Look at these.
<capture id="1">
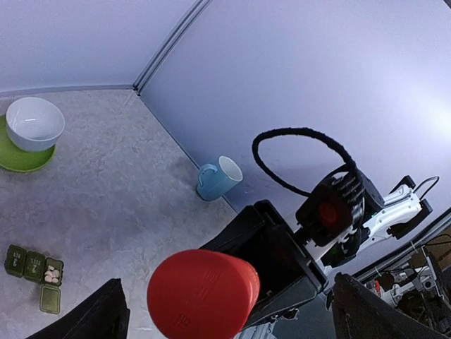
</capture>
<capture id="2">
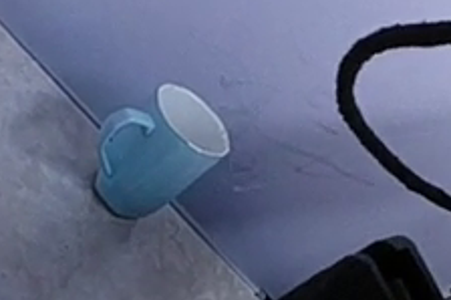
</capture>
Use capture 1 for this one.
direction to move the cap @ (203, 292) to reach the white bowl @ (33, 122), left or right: left
